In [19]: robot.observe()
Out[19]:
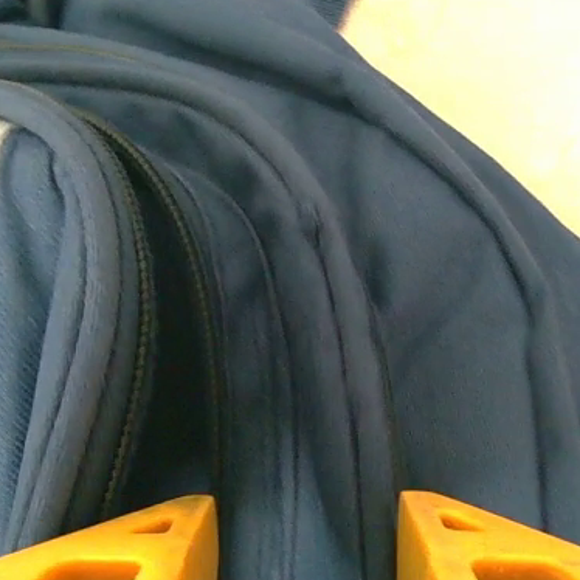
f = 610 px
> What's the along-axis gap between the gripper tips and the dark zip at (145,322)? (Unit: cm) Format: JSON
{"result_cm": 1.2}
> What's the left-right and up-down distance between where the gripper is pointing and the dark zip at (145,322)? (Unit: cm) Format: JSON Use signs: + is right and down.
{"right_cm": -2.5, "down_cm": -2.8}
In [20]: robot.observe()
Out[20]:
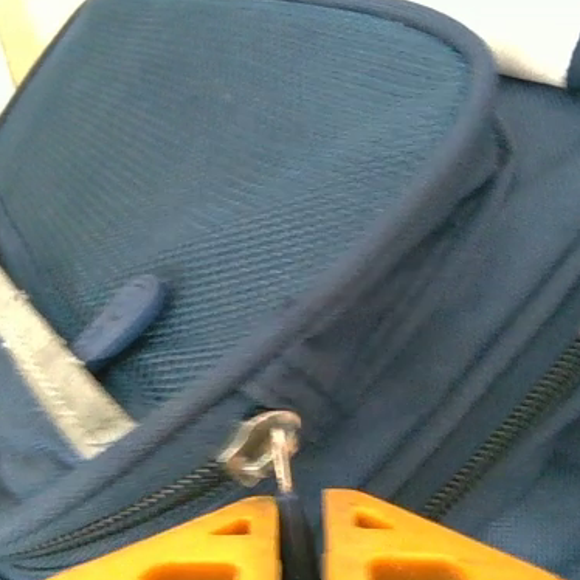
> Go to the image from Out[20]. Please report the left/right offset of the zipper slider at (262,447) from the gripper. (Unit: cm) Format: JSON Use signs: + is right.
{"right_cm": -0.7}
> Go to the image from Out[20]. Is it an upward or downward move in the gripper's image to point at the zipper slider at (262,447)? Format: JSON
{"result": "up"}
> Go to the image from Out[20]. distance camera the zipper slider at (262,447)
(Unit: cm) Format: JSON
{"result_cm": 9.4}
